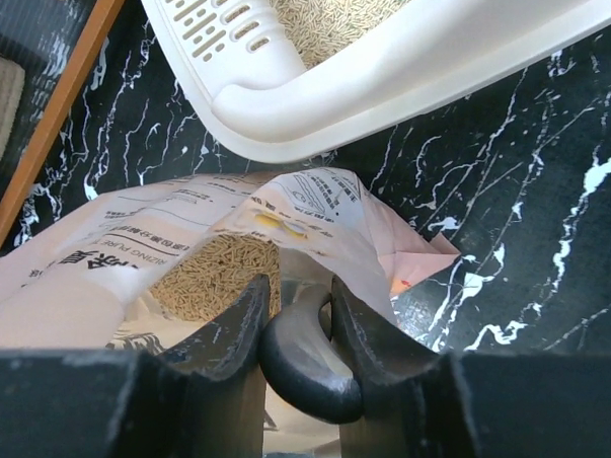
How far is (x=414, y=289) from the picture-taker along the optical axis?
1.004 feet

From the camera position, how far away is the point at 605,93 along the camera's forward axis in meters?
0.254

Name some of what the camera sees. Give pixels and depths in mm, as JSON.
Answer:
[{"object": "scoop", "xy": [306, 366], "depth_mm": 91}]

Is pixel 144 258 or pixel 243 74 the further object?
pixel 243 74

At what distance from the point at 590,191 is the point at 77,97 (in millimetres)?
454

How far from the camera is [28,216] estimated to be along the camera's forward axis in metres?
0.438

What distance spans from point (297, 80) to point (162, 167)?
0.207 meters

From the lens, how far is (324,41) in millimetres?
301

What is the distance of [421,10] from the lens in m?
0.168

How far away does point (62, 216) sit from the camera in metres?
0.421

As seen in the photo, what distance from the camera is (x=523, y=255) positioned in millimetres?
278

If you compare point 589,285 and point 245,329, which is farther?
point 589,285

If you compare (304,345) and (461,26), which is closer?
(304,345)

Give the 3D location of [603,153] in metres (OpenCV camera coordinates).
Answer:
(0.196, -0.050, 0.257)

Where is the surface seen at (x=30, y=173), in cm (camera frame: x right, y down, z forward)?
(-27.7, -5.6, 39.9)

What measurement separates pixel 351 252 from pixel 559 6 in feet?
0.484

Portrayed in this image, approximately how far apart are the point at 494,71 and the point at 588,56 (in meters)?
0.109

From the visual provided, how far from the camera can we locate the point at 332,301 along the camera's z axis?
13.0 centimetres
